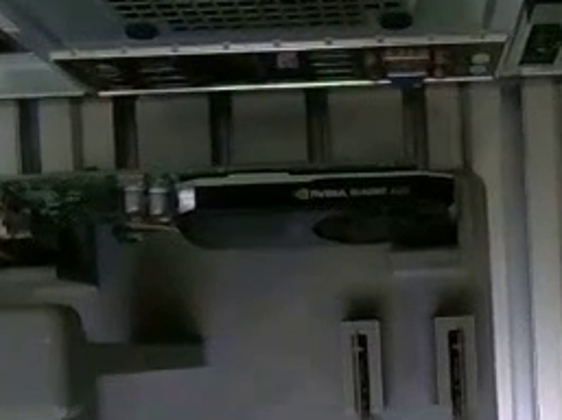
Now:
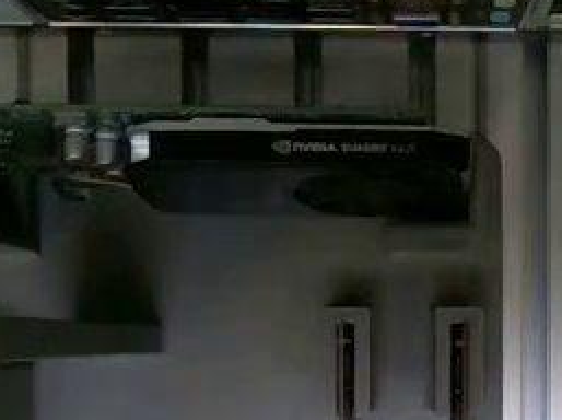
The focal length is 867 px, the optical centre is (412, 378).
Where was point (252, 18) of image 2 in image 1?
[269, 81]
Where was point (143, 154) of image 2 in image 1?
[189, 205]
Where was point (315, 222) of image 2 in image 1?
[330, 249]
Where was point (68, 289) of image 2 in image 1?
[123, 316]
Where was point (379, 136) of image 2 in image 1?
[380, 182]
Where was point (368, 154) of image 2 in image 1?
[371, 197]
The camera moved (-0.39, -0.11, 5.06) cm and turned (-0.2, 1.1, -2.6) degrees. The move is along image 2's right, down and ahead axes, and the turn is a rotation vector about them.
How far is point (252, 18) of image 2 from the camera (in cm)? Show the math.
In image 1: (269, 81)
Lens distortion: small
With the camera's turn undone = (269, 81) rotated by (0.2, -1.1, 2.6) degrees = (265, 70)
Parallax in y = 70 − 18 = 52 px
Pixels from centre = 70 − 378 = -308 px
Depth = (focal length × move down − pixels from centre × move ahead) / parallax = (867 × (-0.11) − (-308) × 5.06) / 52 = (-95.37 − (-1558.48)) / 52 = 1463.11 / 52 = 28.1 cm
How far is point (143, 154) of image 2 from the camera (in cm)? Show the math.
In image 1: (189, 205)
Lens distortion: small
With the camera's turn undone = (189, 205) rotated by (0.2, -1.1, 2.6) degrees = (179, 191)
Parallax in y = 191 − 154 = 37 px
Pixels from centre = 191 − 378 = -187 px
Depth = (focal length × move down − pixels from centre × move ahead) / parallax = (867 × (-0.11) − (-187) × 5.06) / 37 = (-95.37 − (-946.22)) / 37 = 850.85 / 37 = 23.0 cm
